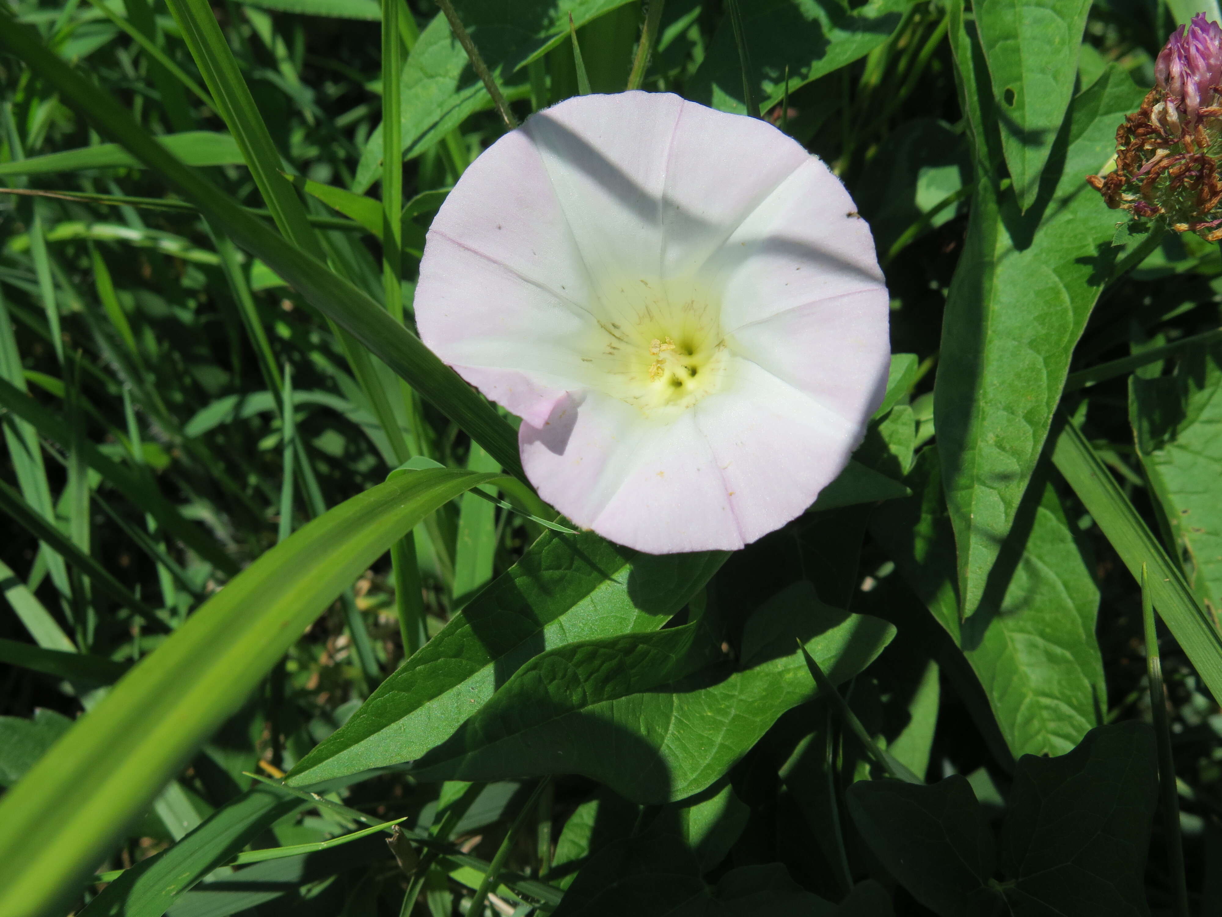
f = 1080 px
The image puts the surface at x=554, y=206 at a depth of 11.8 centimeters.
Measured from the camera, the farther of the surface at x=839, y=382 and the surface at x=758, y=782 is the surface at x=758, y=782.
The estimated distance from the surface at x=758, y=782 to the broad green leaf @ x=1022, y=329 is 6.5 centimeters.
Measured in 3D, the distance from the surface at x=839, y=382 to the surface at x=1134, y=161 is 4.2 centimeters.
